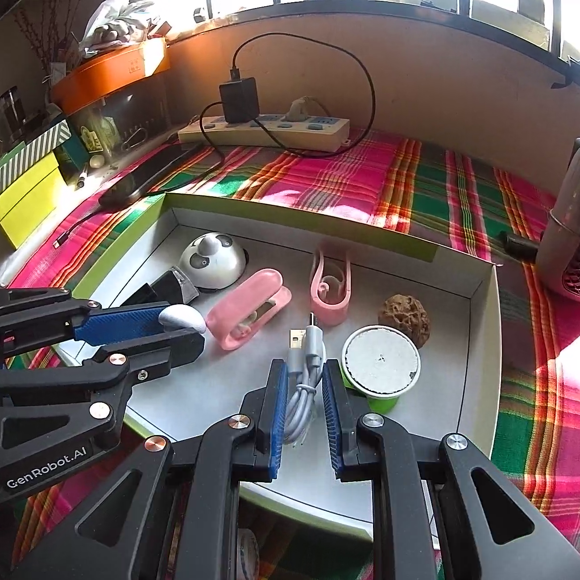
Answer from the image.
Operator: After turning this image a quarter turn clockwise, is the walnut below or above the pink clip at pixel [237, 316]?
Robot: below
Operator: Which sideways nudge to the walnut is the risky one with the pink clip nearby, left or right from the camera's view?
Robot: left
